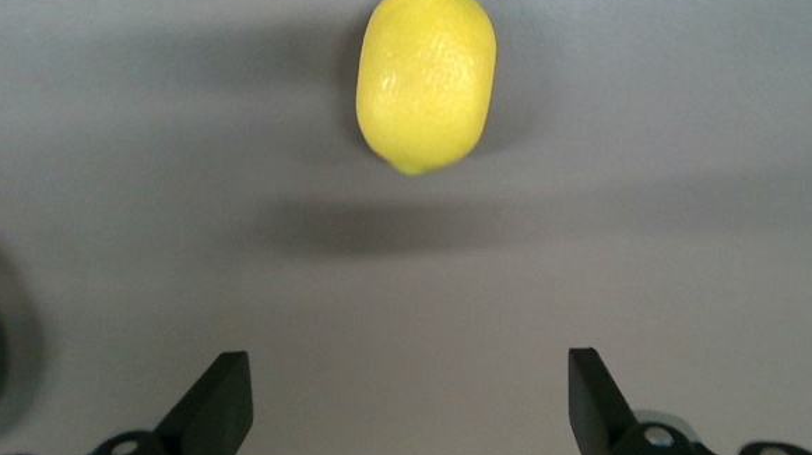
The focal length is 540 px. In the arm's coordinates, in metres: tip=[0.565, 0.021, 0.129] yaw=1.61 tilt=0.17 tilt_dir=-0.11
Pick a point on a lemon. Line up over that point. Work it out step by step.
Lemon: at (426, 74)
Where the gripper would land: (429, 203)
Error right in the image ≈ 0.003 m
Error up in the image ≈ 0.076 m
Image right, in the arm's axes = (cos(yaw), sin(yaw)) = (cos(1.61), sin(1.61)) = (-0.039, 0.999)
Image up, in the arm's axes = (-sin(yaw), cos(yaw)) = (-0.999, -0.039)
Move = error right × image right + error up × image up = 0.003 × (-0.039, 0.999) + 0.076 × (-0.999, -0.039) = (-0.076, 0.000) m
New position = tip + move = (0.565, 0.021) + (-0.076, 0.000) = (0.489, 0.021) m
Length of the move = √((-0.076)² + 0.000²) = 0.076 m
Already lined up (within 0.02 m)? 0.076 ≥ 0.02, so no
